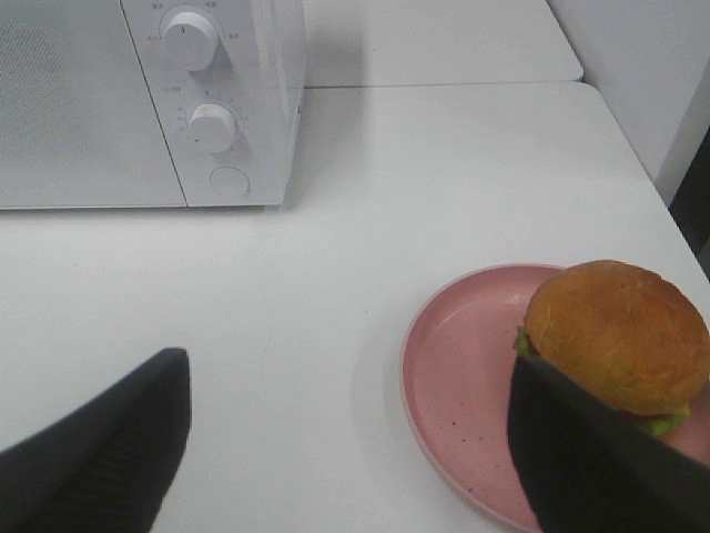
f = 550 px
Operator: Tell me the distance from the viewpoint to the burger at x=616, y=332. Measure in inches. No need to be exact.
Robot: ~13 inches
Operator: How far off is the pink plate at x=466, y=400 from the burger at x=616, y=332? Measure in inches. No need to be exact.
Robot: ~5 inches
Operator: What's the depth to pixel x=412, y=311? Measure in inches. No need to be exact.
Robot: ~18 inches
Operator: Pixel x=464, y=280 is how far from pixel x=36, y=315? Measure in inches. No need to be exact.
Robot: ~14 inches
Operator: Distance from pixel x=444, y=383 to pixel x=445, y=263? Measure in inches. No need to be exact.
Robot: ~5 inches
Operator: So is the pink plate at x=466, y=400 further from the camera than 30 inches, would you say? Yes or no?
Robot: no
